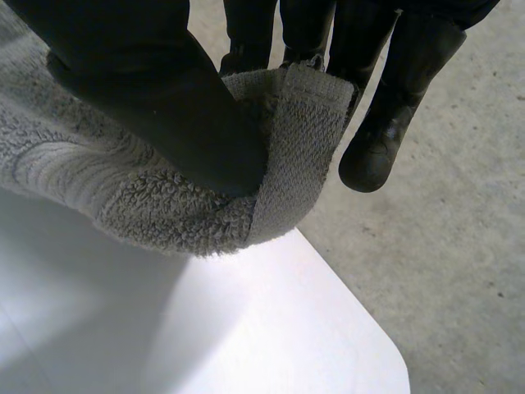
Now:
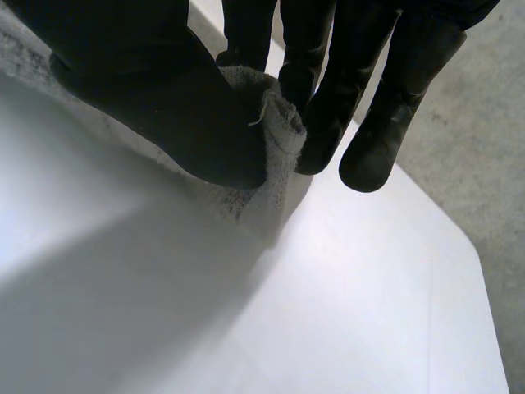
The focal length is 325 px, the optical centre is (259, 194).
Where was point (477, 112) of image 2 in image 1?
[400, 229]
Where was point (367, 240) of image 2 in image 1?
[286, 349]
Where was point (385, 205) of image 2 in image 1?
[312, 312]
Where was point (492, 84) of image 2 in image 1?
[410, 206]
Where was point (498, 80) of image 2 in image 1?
[414, 203]
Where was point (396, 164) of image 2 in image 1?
[331, 269]
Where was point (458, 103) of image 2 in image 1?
[383, 219]
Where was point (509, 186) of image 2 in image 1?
[430, 299]
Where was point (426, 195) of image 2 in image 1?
[359, 302]
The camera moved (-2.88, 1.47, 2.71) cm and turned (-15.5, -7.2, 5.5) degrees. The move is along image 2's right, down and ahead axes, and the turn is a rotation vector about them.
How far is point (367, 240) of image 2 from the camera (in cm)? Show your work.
Match in image 1: (286, 349)
Lens distortion: small
Without the rotation = (286, 349) rotated by (15.5, 7.2, -5.5) degrees = (334, 248)
Shift in x = 334 - 367 = -33 px
Pixels from centre = 334 - 259 = 75 px
Depth = (focal length * move right - pixels from centre * move ahead) / shift = (325 * (-2.88) - 75 * 2.71) / (-33) = (-936 - 203.25) / (-33) = -1139.25 / (-33) = 34.5 cm
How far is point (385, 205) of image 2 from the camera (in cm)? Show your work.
Match in image 1: (312, 312)
Lens distortion: small
Without the rotation = (312, 312) rotated by (15.5, 7.2, -5.5) degrees = (358, 214)
Shift in x = 358 - 385 = -27 px
Pixels from centre = 358 - 259 = 99 px
Depth = (focal length * move right - pixels from centre * move ahead) / shift = (325 * (-2.88) - 99 * 2.71) / (-27) = (-936 - 268.29) / (-27) = -1204.29 / (-27) = 44.6 cm
